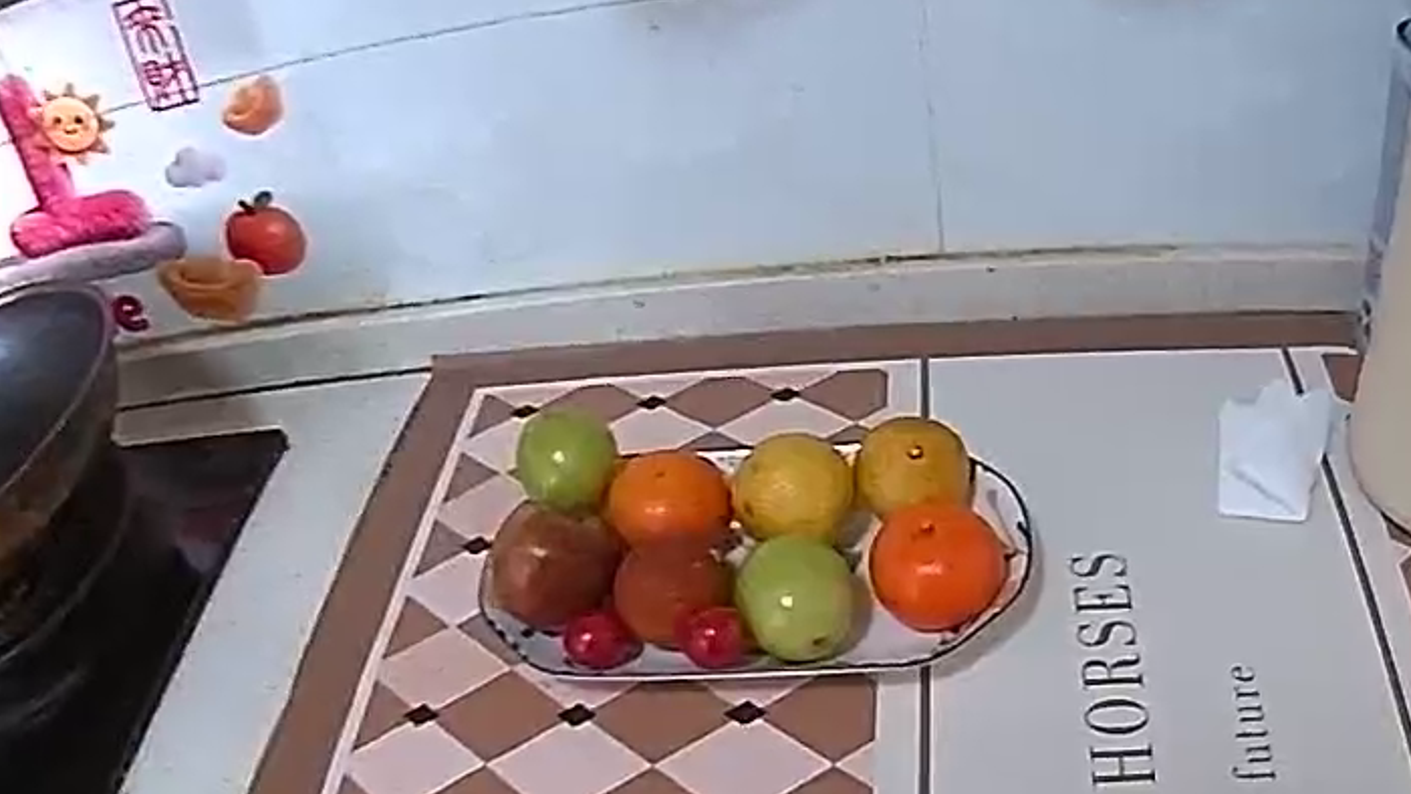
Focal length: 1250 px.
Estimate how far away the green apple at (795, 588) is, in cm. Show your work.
Real size ≈ 5.9 cm
Edges: (771, 540), (828, 655)
Size in the image = √((828 − 771)² + (655 − 540)²) = 128 px
Depth = focal length × real size ÷ size in the image = 1250 × 5.9 ÷ 128 = 57.6 cm
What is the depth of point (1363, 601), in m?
0.590
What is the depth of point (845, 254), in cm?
77.1
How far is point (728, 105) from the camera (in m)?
0.696
